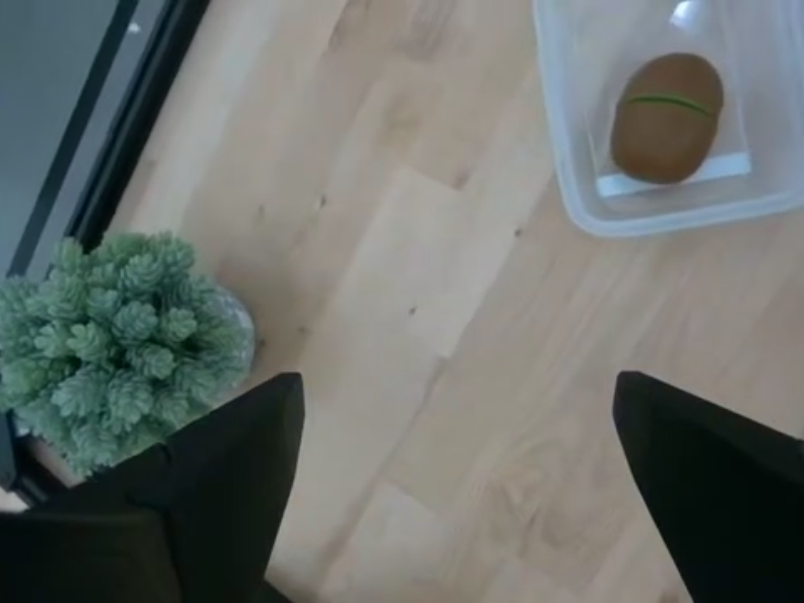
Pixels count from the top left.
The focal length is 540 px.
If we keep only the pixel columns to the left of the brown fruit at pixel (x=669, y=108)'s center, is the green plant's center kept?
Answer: yes
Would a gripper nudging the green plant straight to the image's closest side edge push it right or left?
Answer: left
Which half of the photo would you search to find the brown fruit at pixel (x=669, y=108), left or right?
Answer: right
